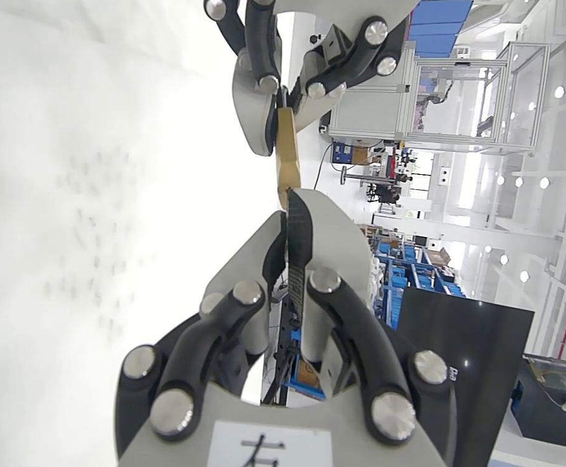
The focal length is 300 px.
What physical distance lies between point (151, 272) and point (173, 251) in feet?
0.10

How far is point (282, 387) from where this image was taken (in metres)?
3.18

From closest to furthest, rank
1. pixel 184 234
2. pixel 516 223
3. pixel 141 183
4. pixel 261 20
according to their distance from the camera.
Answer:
pixel 261 20 → pixel 141 183 → pixel 184 234 → pixel 516 223

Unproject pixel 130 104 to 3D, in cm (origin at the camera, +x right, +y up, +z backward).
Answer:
(-11.0, 9.4, -20.3)

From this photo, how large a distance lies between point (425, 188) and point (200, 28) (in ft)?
22.28

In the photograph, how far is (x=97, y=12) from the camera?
165mm

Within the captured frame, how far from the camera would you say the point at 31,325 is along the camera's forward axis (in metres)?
0.17

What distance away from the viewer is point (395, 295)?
3.87 meters

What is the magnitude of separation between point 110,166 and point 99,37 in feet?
0.28

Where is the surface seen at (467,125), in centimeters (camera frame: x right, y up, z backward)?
(187.3, 108.8, -290.2)

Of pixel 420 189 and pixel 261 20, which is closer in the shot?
pixel 261 20

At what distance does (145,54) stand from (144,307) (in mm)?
206

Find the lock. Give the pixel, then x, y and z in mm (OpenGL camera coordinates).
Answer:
[286, 148], at (3, 40, -137)

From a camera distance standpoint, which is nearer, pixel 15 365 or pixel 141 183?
pixel 15 365

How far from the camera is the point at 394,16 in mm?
102

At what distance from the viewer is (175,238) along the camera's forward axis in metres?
0.28

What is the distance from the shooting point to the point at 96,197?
0.20m

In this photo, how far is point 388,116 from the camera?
272.1 centimetres
